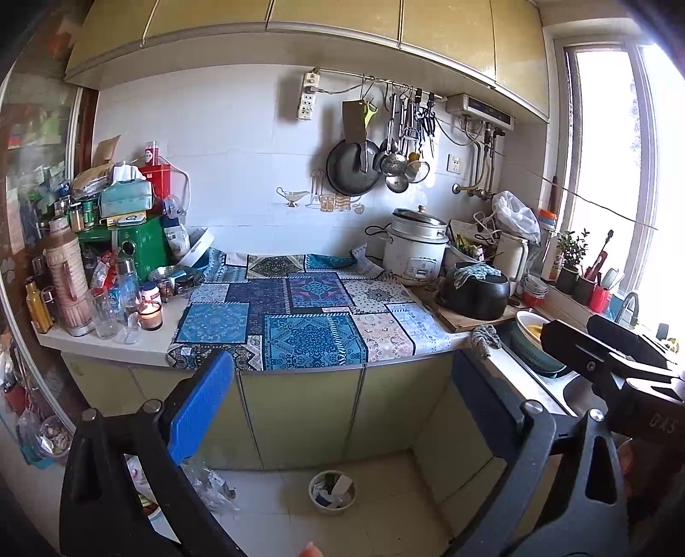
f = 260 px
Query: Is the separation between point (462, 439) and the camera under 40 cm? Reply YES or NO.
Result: NO
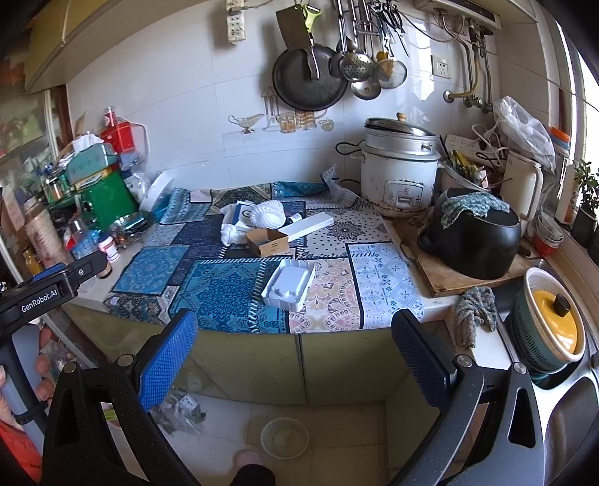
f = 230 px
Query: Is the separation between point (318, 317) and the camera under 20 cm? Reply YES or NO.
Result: NO
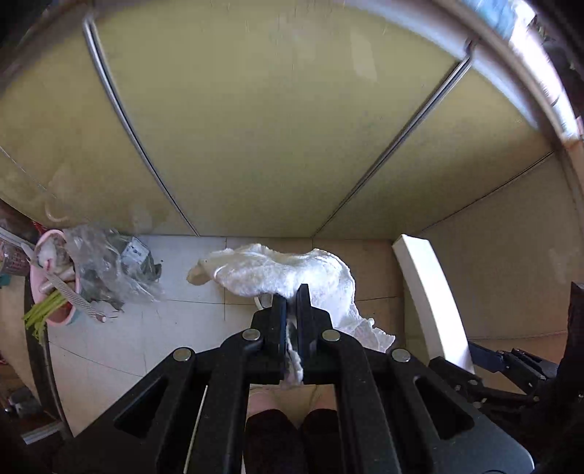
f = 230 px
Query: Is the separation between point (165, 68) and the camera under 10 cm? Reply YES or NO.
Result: NO
